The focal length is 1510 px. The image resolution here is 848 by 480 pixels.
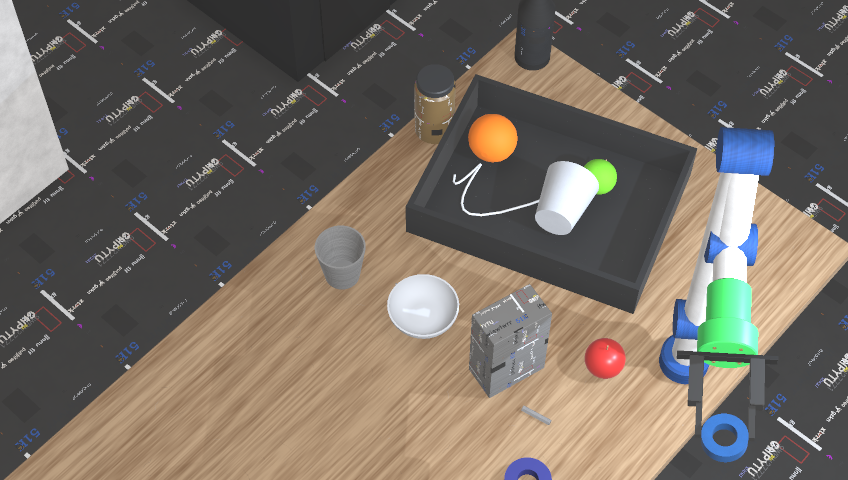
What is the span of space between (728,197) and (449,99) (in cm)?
66.6

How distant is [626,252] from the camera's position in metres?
2.494

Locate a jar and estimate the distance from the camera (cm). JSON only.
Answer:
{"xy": [434, 102], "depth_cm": 251.2}

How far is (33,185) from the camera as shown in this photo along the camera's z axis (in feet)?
11.899

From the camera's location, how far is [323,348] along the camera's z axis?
7.872 ft

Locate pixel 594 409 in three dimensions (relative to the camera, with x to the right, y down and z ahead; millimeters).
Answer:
(264, 263, 2342)

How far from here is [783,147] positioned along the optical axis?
3745 millimetres

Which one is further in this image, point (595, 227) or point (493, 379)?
point (595, 227)

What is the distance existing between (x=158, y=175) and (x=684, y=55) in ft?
4.512

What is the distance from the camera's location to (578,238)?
8.231 ft

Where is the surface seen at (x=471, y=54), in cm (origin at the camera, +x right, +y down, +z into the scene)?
(12.3, -47.9, 390.3)

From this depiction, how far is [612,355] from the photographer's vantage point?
232.9 centimetres

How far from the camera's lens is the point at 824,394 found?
3.376 metres

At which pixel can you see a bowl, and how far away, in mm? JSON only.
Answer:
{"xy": [423, 306], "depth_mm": 2437}

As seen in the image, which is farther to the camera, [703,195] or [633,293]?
[703,195]

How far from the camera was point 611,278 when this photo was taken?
2.383 meters

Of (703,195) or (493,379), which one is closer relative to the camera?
(493,379)

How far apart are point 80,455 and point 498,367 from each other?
64.9 cm

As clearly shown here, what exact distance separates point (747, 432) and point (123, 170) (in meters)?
2.151
